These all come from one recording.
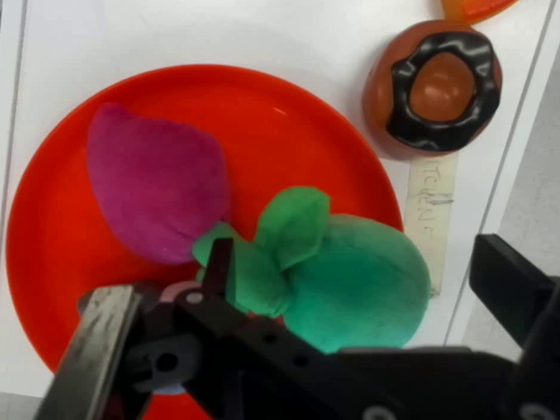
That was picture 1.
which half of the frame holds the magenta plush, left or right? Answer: left
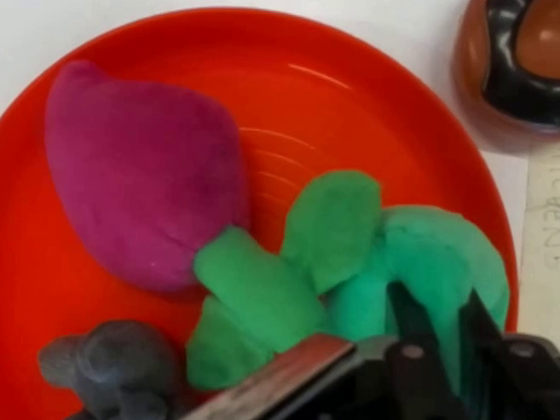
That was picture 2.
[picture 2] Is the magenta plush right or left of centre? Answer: left
